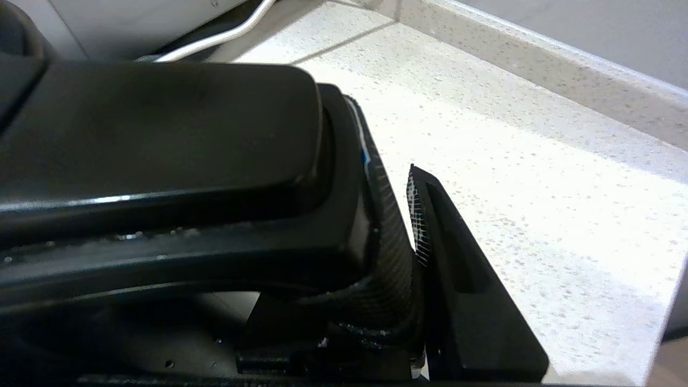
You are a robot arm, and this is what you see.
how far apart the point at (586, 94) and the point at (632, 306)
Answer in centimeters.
23.3
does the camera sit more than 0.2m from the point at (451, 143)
yes
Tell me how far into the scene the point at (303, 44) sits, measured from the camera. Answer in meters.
0.462
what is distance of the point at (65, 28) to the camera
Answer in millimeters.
312
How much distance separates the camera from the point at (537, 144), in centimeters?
35.9
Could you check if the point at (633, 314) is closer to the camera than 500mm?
yes
